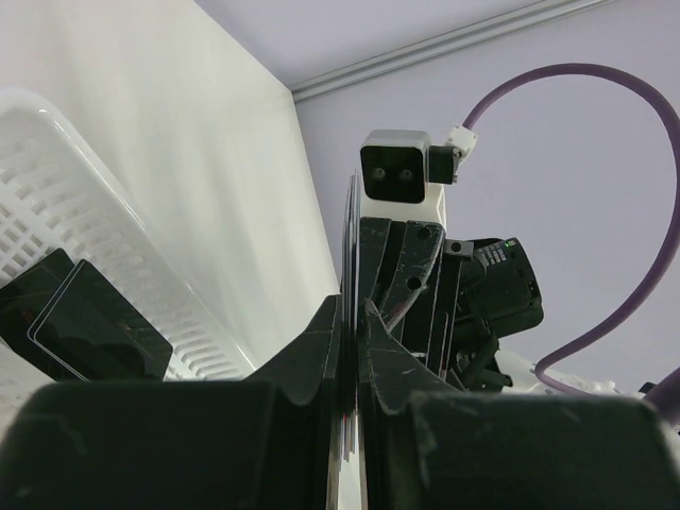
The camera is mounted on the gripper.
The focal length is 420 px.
### To get rid of the part of the white slotted tray at x=62, y=201 with a single half-width crop, which side should I cut away, left or right?
left

### If the image were rotated a full 360 degrees, which side would the white slotted tray at x=62, y=201 be on, right or left?
left

